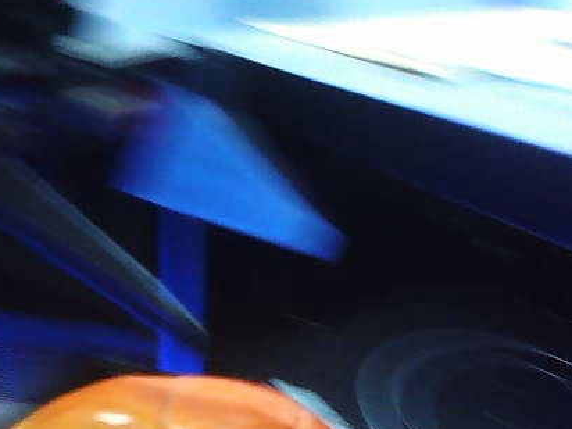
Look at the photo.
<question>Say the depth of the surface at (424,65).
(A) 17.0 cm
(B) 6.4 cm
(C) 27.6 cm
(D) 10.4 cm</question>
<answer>(C)</answer>
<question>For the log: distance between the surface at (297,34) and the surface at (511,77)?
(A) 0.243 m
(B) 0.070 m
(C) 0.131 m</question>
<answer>(C)</answer>
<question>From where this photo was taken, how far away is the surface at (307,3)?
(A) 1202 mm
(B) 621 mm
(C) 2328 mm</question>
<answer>(B)</answer>
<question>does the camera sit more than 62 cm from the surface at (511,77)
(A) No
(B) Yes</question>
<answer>(A)</answer>
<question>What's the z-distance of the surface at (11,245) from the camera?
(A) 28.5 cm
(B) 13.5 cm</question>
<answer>(B)</answer>
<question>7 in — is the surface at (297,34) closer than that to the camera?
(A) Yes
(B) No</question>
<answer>(B)</answer>
